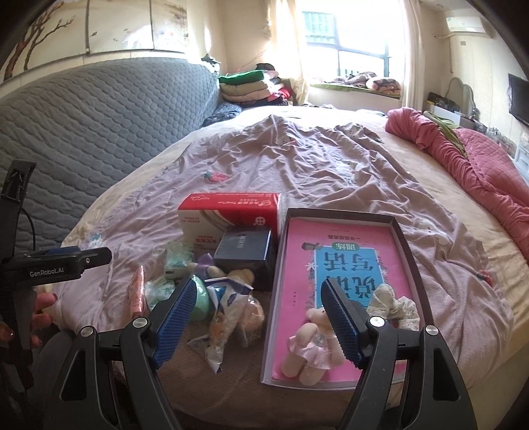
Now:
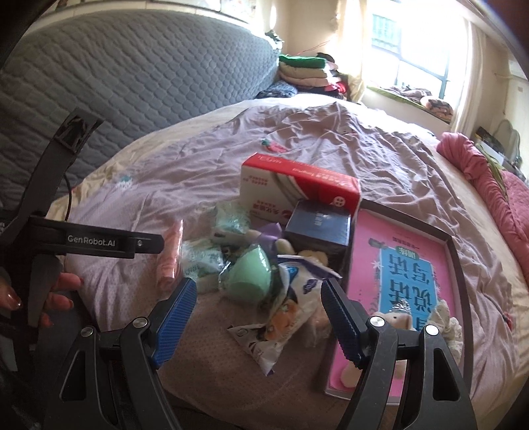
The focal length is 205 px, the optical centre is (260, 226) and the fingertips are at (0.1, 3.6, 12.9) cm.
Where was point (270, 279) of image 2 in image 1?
[206, 299]
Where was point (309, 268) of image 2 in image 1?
[232, 285]
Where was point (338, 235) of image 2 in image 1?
[258, 251]
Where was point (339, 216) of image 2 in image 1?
[260, 234]
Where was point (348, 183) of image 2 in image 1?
[268, 201]
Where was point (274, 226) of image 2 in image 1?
[207, 256]
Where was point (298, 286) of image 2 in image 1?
[224, 301]
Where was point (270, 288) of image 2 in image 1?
[209, 306]
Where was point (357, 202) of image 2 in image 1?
[278, 217]
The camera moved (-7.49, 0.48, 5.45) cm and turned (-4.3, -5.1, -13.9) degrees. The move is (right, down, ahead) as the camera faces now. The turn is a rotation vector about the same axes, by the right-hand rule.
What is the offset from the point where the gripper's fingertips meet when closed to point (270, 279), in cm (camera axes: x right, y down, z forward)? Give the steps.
Same point in image 1: (206, 299)
Lens distortion: too large to triangulate
Depth ≈ 19.7 cm
Right of the camera = (x - centre x) * depth / focal length = (270 - 260) * 19.7 / 205 = 1.0 cm
Down from the camera = (y - centre y) * depth / focal length = (279 - 226) * 19.7 / 205 = 5.1 cm
From the fingertips = (right, down, depth) - fingertips = (1.0, 5.1, 19.7) - (0.1, 3.6, 12.9) = (0.9, 1.5, 6.8) cm
Would the fingertips close on that exact spot? no
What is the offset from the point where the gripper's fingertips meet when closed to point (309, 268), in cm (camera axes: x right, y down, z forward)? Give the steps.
Same point in image 1: (232, 285)
Lens distortion: small
Without the rotation = (232, 285) rotated by (4.3, 5.1, 13.9) degrees = (239, 262)
Shift in x = 239 - 309 = -70 px
Pixels from centre = 239 - 260 = -21 px
Depth = (focal length * move right - pixels from centre * move ahead) / shift = (205 * (-7.49) - (-21) * 5.45) / (-70) = (-1535.45 - (-114.45)) / (-70) = -1421 / (-70) = 20.3 cm
Right of the camera ≈ 5.0 cm
Down from the camera ≈ 4.3 cm
From the fingertips = (right, down, depth) - fingertips = (5.0, 4.3, 20.3) - (0.1, 3.6, 12.9) = (4.9, 0.7, 7.4) cm
Would the fingertips close on that exact spot? no
